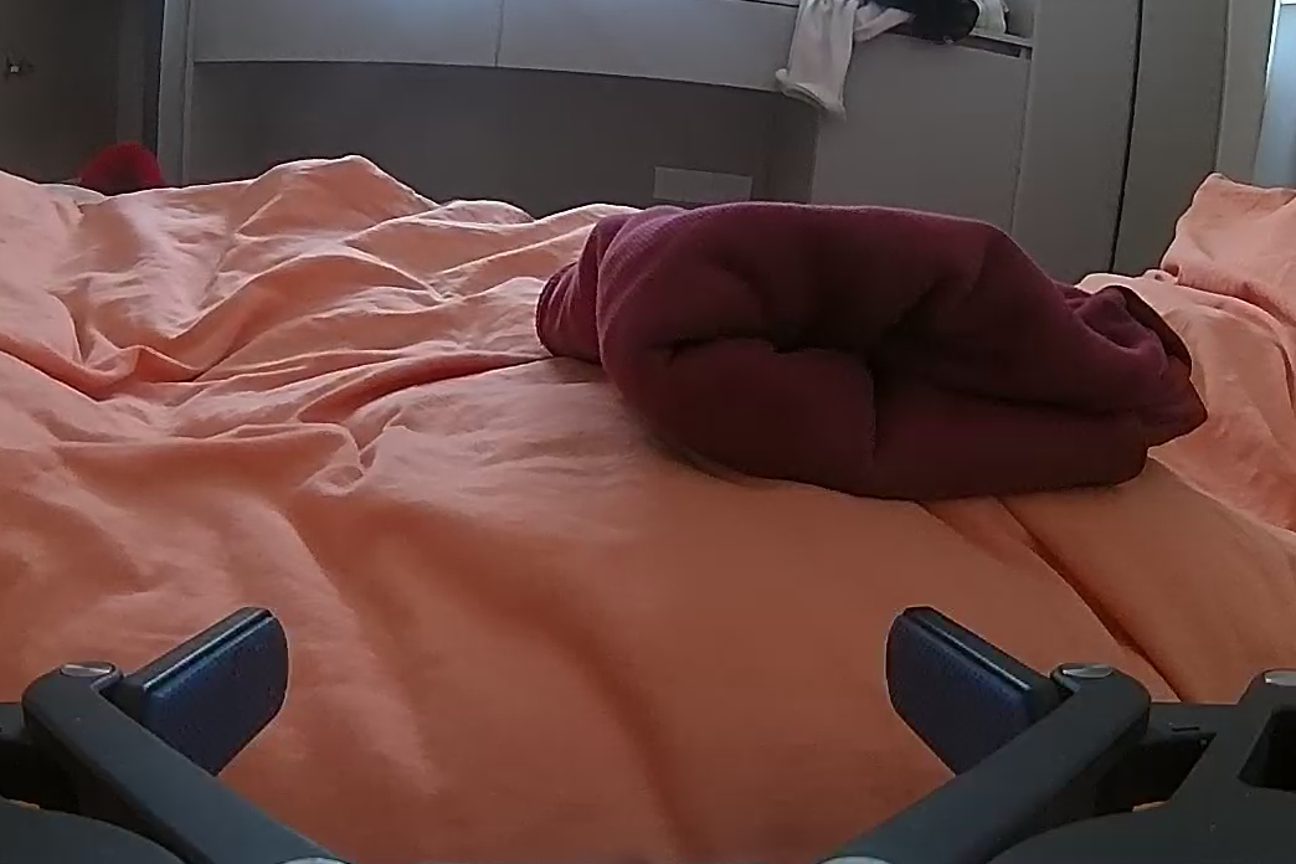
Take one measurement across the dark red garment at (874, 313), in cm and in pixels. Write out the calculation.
Physical size ≈ 8.2 cm
Edges: (858, 497), (884, 208)
Apparent size = √((884 − 858)² + (497 − 208)²) = 290 px
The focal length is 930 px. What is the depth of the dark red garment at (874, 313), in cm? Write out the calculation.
Depth = focal length × physical size / apparent size = 930 × 8.2 / 290 = 26.3 cm
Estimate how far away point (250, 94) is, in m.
2.15
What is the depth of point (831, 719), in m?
0.18
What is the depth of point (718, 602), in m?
0.20
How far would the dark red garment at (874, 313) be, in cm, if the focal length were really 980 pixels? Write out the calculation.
Depth = focal length × physical size / apparent size = 980 × 8.2 / 290 = 27.7 cm
